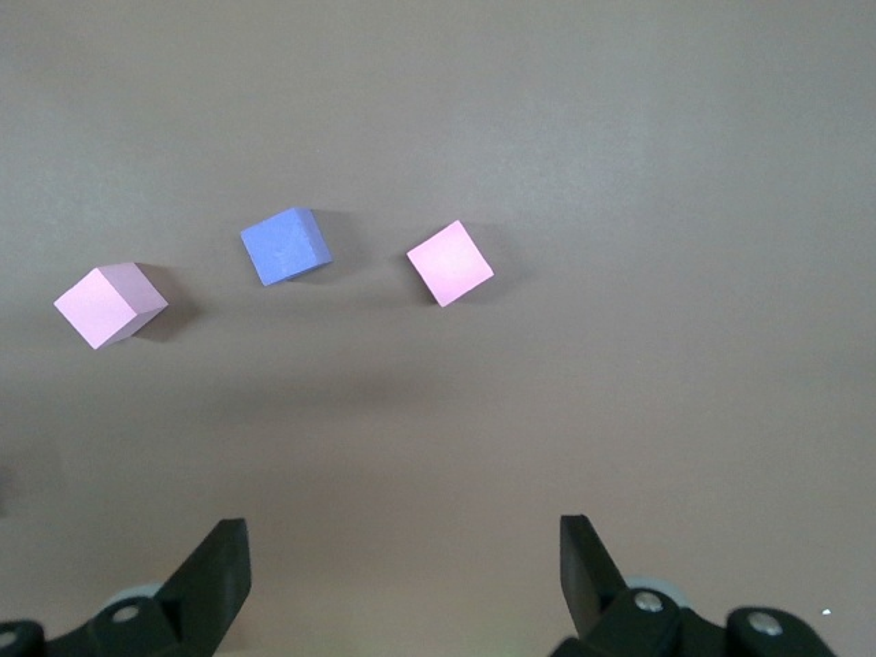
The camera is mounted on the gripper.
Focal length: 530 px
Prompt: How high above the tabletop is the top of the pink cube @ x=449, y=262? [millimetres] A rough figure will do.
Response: Approximately 60 millimeters.

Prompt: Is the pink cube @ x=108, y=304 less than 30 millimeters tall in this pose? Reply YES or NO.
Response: NO.

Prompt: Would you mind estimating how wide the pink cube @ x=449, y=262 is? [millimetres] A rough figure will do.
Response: Approximately 58 millimeters.

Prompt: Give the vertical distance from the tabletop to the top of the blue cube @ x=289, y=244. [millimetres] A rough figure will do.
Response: Approximately 61 millimeters.

